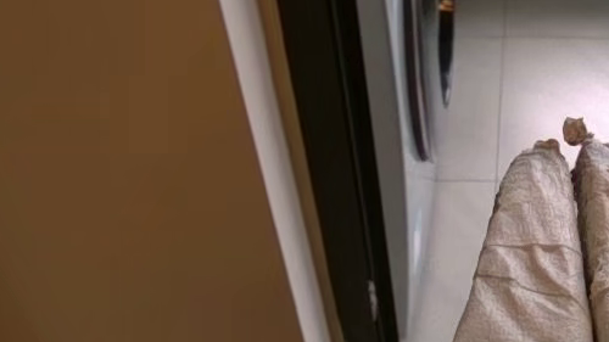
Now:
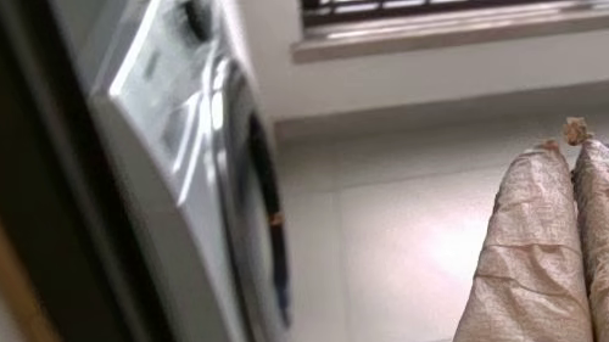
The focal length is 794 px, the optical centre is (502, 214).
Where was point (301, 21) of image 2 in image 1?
out of view
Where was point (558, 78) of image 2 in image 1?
out of view
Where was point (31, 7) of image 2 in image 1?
out of view
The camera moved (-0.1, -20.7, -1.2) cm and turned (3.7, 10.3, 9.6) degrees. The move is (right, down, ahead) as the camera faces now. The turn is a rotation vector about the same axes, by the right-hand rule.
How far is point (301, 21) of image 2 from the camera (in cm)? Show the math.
Match in image 1: out of view, so can't triangulate
Estimated depth ≈ 191.9 cm
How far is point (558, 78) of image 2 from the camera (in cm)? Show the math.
Match in image 1: out of view, so can't triangulate
Estimated depth ≈ 209.8 cm
